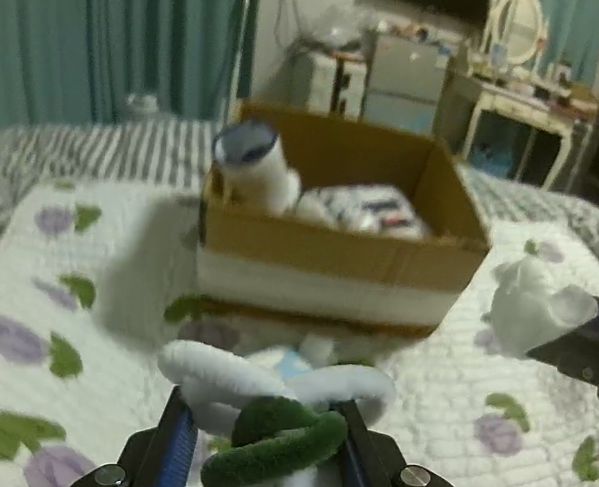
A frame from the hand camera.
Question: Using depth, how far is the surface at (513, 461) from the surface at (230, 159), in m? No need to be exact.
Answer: 0.3 metres

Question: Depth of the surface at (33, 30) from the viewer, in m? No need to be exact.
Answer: 1.2 metres

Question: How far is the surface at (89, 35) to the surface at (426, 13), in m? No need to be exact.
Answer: 1.8 metres

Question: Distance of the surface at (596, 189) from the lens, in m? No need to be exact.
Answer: 2.4 metres

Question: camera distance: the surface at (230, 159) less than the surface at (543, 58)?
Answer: Yes

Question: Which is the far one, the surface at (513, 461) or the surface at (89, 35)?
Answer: The surface at (89, 35)

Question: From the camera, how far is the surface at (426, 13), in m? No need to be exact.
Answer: 2.0 metres

